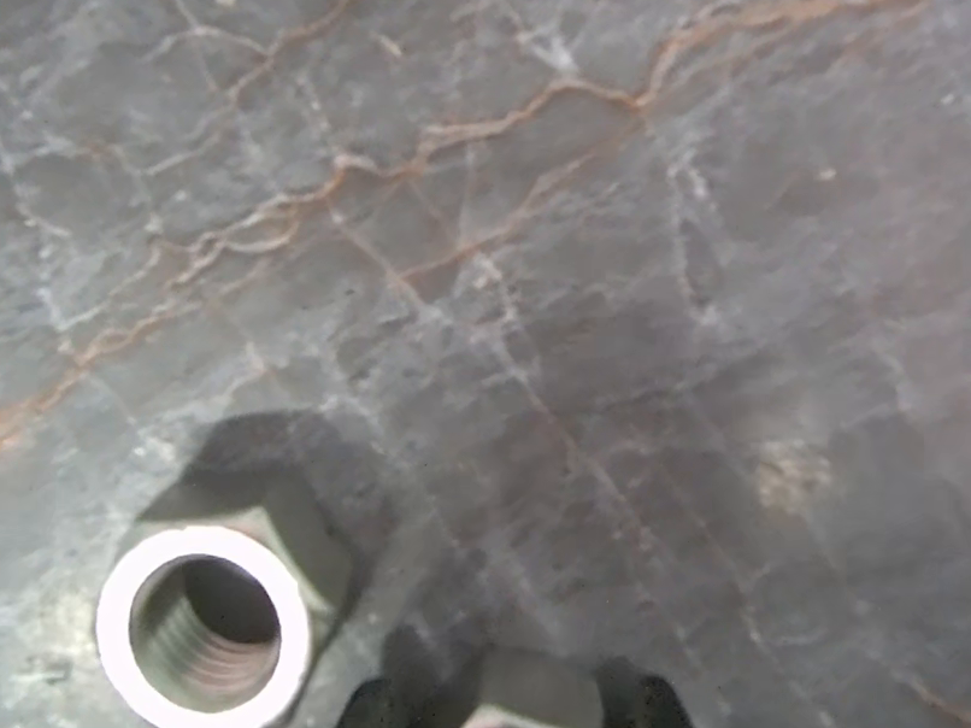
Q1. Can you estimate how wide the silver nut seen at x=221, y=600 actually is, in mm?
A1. About 22 millimetres.

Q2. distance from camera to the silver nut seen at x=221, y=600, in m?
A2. The silver nut seen at x=221, y=600 sits about 0.096 metres away.

